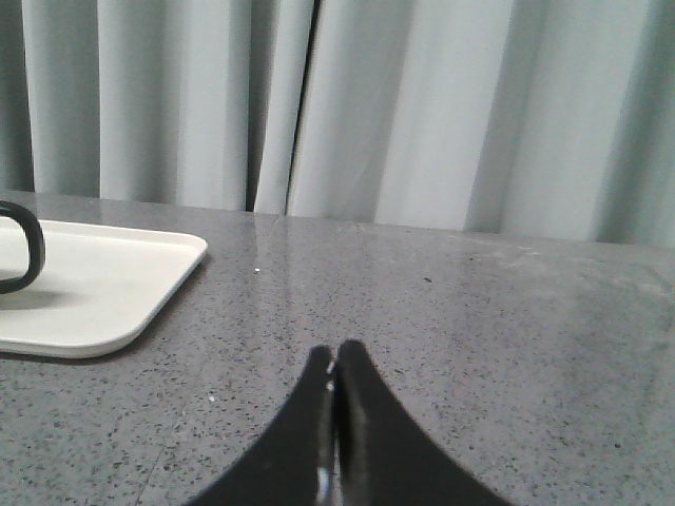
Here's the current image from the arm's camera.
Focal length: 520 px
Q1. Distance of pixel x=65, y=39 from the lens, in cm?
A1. Pixel x=65, y=39 sits about 64.2 centimeters away.

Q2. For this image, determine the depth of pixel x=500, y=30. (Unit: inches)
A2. Depth: 23.4 inches.

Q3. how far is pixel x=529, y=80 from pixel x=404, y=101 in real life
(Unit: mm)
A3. It's about 153 millimeters.

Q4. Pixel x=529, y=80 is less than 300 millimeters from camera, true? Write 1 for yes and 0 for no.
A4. 0

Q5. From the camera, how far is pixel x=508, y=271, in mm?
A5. Roughly 538 millimeters from the viewpoint.

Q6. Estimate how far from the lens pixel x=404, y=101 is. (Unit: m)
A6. 0.640 meters from the camera.

